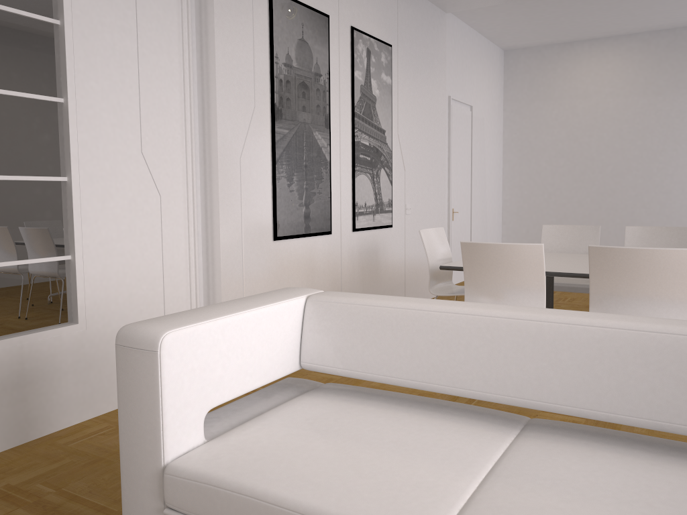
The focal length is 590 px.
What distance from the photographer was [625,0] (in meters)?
7.13

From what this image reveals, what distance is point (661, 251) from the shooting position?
2.92 m

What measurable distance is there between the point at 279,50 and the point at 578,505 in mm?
3694

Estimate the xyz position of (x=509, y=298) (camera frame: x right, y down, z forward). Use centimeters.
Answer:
(95, 30, 341)

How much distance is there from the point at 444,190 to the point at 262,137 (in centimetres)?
346

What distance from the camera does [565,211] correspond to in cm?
928

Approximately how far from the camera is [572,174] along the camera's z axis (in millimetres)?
9188

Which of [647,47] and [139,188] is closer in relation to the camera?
[139,188]

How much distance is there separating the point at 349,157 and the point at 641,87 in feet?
18.6

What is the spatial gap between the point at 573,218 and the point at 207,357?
8.55 meters

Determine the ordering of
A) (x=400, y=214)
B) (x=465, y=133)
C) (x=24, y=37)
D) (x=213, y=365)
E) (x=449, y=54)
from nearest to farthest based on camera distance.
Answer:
1. (x=213, y=365)
2. (x=24, y=37)
3. (x=400, y=214)
4. (x=449, y=54)
5. (x=465, y=133)

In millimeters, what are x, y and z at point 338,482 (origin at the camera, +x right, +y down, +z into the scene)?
(-12, 559, 1400)

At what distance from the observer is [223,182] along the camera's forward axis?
151 inches

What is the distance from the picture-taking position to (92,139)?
3.19 meters

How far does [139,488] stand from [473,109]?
25.2ft

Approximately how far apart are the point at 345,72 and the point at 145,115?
2118 mm

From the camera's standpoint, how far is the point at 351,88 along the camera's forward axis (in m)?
5.17

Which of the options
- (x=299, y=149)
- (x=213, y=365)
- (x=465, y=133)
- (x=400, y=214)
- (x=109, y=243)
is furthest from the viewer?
(x=465, y=133)

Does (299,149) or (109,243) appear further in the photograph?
(299,149)

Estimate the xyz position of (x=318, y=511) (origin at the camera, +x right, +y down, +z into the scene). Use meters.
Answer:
(-0.05, 0.58, 1.30)

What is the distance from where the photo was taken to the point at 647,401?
59.2 inches

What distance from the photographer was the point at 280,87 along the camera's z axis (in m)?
4.28

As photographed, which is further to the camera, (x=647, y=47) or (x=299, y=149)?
(x=647, y=47)
